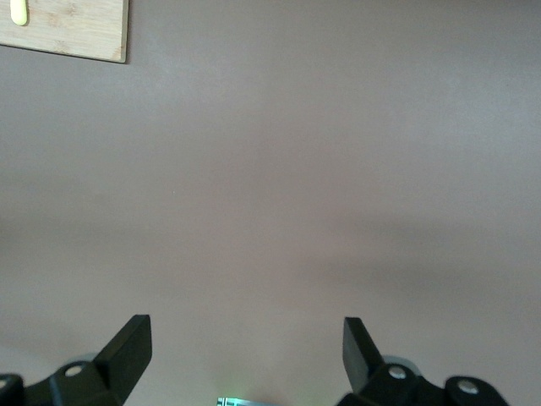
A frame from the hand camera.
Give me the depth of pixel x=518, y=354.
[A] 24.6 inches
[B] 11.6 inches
A
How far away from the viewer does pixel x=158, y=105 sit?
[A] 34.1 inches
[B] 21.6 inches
B
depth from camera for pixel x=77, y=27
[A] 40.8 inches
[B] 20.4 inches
B
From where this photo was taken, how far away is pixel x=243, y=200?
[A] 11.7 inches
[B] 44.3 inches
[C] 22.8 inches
C
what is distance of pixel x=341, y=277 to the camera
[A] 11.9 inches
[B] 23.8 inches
B
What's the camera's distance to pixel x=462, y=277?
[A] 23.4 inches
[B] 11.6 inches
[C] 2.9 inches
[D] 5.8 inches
A
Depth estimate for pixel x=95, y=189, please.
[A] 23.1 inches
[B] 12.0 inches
A
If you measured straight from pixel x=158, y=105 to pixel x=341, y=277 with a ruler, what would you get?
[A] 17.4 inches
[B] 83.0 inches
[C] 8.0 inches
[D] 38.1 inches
A
